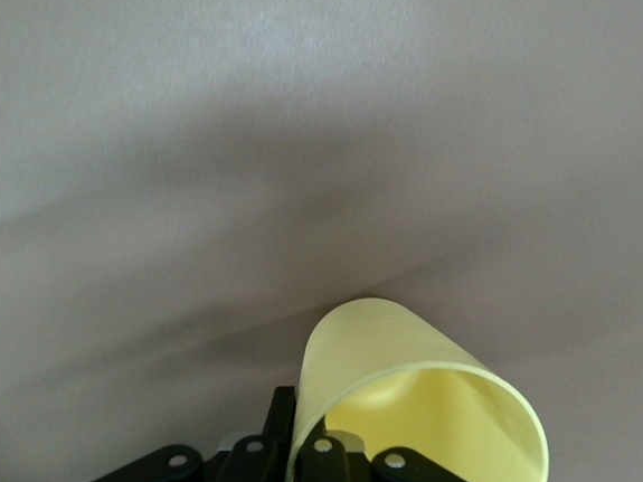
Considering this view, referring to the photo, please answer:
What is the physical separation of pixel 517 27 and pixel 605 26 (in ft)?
0.122

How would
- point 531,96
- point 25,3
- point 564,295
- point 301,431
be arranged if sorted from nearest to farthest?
point 301,431 → point 25,3 → point 531,96 → point 564,295

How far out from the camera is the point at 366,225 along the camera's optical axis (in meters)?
0.187

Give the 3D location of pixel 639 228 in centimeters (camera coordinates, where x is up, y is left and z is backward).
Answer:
(0.6, -15.0, -20.1)

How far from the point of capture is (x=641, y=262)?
0.207m

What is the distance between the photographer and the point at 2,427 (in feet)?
0.651

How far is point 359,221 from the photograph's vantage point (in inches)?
7.33

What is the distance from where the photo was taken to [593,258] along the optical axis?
0.204m

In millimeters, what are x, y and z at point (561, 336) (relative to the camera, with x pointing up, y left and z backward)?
(-48, -121, -215)

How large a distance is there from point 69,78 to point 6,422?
0.515 ft

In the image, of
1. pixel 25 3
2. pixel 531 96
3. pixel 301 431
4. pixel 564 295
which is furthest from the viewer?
pixel 564 295

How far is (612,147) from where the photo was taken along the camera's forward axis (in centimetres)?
18.8

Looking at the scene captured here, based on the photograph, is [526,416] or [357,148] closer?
[526,416]

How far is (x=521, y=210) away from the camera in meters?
0.192

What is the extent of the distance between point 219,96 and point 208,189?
36 millimetres

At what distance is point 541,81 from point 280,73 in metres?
0.107

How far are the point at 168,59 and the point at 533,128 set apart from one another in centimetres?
14.9

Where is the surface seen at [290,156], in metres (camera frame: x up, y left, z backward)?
(0.034, 0.013, -0.175)

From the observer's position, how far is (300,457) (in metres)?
0.112

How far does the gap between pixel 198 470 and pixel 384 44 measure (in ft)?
0.510

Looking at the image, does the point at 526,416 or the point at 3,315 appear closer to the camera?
the point at 526,416

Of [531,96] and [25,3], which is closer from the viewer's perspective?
[25,3]

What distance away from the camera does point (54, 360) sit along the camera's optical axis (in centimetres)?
19.1
